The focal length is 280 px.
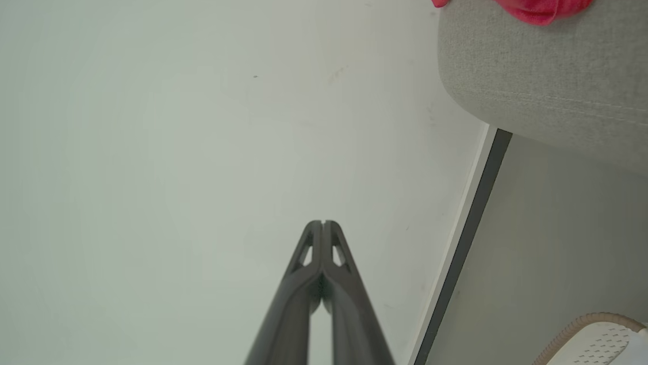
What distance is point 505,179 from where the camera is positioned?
682 millimetres

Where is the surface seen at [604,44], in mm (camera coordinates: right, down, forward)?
(155, -77, 152)

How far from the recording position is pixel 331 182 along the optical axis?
2.214 ft

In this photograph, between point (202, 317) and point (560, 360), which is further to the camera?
point (202, 317)

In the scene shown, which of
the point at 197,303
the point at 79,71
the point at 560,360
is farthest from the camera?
the point at 197,303

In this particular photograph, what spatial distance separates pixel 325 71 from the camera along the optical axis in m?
0.60

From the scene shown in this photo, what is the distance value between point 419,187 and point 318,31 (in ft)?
1.35

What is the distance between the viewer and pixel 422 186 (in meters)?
0.69

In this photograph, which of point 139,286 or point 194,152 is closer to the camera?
point 194,152

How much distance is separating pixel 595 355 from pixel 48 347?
1.32 m

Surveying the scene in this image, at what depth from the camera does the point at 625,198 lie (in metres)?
0.41

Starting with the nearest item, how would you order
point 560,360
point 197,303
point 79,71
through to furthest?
point 560,360
point 79,71
point 197,303

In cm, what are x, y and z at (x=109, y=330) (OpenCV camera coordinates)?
(-63.8, 43.6, 76.9)

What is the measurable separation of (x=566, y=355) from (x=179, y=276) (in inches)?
32.09

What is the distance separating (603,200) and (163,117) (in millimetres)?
838

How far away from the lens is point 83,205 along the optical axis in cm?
64.5

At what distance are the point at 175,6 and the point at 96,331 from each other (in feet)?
2.93

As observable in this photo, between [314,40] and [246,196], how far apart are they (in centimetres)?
36.7

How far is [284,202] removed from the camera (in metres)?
0.68

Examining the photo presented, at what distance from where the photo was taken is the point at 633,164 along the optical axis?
0.18m

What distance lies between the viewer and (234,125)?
0.62 m

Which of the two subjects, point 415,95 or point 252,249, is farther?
point 252,249

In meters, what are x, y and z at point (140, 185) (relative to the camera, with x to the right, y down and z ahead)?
(-0.424, 0.006, 0.644)
